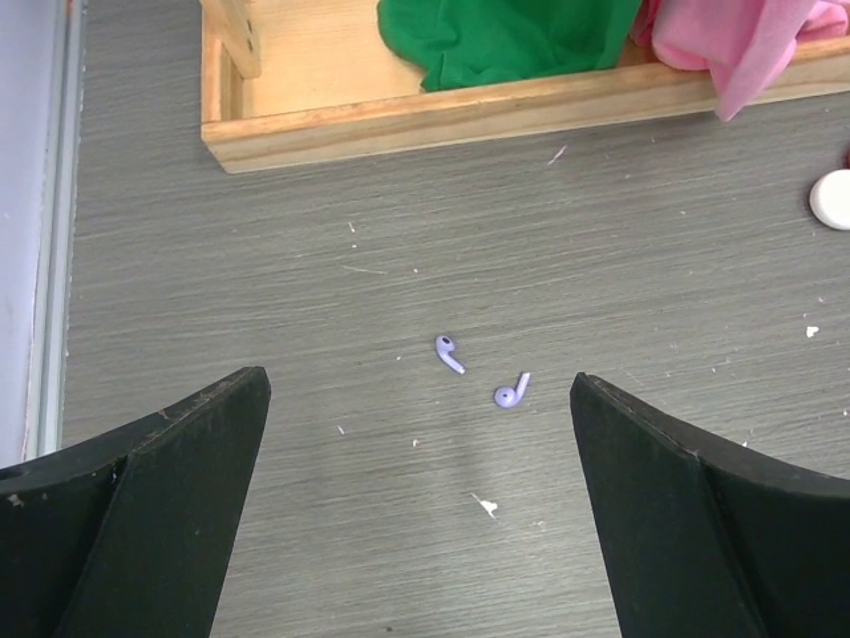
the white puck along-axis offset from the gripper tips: 254 millimeters
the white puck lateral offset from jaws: right 320 millimeters
